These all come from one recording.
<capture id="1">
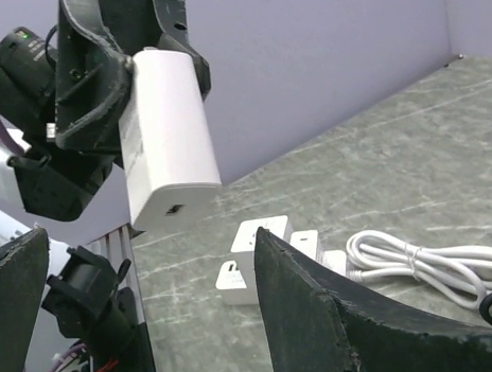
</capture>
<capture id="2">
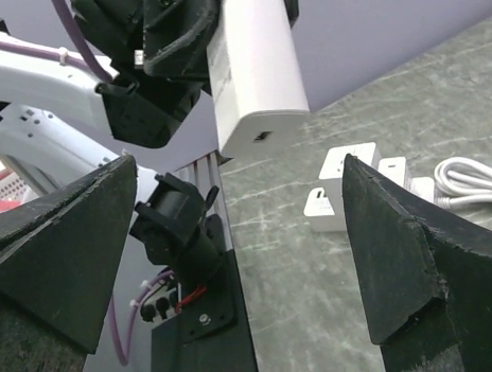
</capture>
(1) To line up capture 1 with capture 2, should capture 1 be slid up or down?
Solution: up
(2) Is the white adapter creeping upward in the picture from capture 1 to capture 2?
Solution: yes
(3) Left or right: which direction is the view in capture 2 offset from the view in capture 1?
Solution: left
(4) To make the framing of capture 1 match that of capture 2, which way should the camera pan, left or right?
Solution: left
